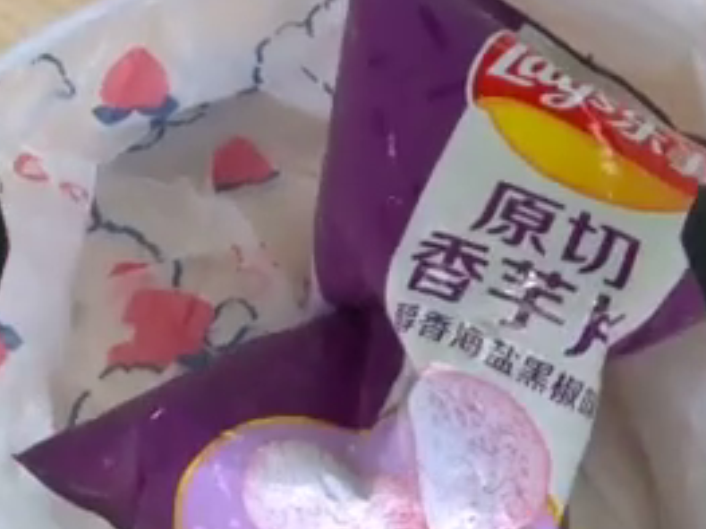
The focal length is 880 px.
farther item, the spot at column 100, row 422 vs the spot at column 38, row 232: The spot at column 38, row 232
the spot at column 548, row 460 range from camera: 18.3cm
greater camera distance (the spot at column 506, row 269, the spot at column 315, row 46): The spot at column 315, row 46
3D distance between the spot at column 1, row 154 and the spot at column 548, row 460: 18.1cm
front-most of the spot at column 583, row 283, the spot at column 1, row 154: The spot at column 583, row 283
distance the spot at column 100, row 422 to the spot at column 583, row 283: 12.4cm
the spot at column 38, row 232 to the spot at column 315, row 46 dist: 11.6cm
